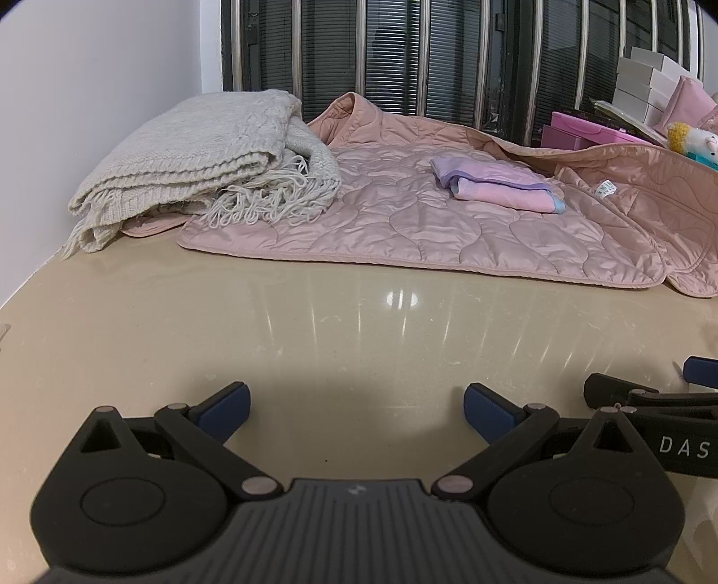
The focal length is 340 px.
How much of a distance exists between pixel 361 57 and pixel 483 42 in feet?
0.894

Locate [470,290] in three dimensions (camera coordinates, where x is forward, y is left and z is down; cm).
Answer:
(23.0, -8.0, -1.0)

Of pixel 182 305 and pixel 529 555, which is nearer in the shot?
pixel 529 555

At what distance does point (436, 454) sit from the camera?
0.429 ft

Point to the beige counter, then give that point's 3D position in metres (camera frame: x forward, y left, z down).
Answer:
[359, 342], at (0.188, -0.001, 0.021)

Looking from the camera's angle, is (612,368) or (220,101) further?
(220,101)

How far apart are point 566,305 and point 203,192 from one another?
13.52 inches

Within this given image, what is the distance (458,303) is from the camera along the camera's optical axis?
0.218 meters

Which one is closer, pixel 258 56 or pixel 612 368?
pixel 612 368

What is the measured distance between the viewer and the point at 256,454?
13.0 centimetres

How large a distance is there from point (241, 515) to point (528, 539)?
5.1cm

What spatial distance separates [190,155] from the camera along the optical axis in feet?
0.960

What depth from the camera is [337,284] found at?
235 millimetres

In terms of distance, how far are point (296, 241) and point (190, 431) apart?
211 mm

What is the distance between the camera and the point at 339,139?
601mm

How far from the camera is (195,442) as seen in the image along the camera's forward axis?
7.0cm

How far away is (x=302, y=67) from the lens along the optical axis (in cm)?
56.6

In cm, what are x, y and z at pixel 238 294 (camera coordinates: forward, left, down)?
(22.4, 8.3, -0.7)
